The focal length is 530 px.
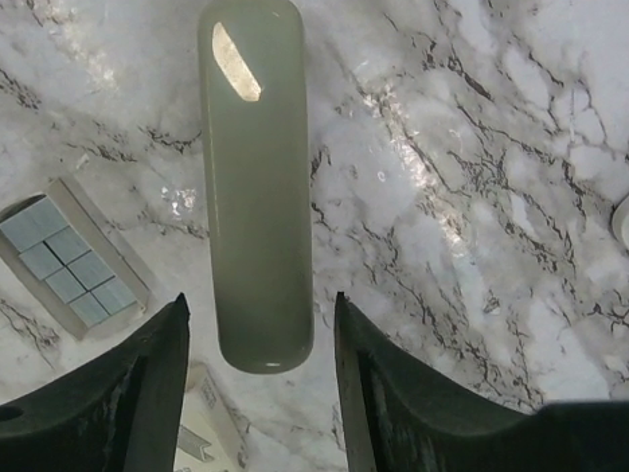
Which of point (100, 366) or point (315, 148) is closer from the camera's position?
point (100, 366)

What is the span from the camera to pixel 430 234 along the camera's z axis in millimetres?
198

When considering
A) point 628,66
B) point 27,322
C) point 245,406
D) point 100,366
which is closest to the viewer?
point 100,366

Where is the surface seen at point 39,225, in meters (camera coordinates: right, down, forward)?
(-0.094, -0.004, 0.175)

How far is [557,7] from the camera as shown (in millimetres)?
169

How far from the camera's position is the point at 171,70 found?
6.65 inches

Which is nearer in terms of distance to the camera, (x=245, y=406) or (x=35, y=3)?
(x=35, y=3)

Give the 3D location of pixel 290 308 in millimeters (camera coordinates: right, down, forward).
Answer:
(-7, 20, 146)

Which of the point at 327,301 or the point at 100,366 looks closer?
the point at 100,366

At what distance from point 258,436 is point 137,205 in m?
0.117

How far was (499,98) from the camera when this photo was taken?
0.180 meters

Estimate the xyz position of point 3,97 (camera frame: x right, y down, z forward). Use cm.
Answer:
(-10.3, -4.6, 16.8)

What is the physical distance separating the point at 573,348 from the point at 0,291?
0.761 ft

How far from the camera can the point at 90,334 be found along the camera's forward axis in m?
0.202

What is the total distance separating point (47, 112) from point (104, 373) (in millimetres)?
116

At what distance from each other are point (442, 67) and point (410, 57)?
1.1 centimetres

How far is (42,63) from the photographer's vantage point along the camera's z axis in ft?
0.541

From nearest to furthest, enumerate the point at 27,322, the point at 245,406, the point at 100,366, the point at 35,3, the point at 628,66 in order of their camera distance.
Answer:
the point at 100,366
the point at 35,3
the point at 628,66
the point at 27,322
the point at 245,406

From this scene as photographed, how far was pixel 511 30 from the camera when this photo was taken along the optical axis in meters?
0.171

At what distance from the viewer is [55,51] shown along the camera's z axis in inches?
6.45

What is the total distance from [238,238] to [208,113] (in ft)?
0.108

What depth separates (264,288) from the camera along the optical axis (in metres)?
0.143

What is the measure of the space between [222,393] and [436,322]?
9.4 cm
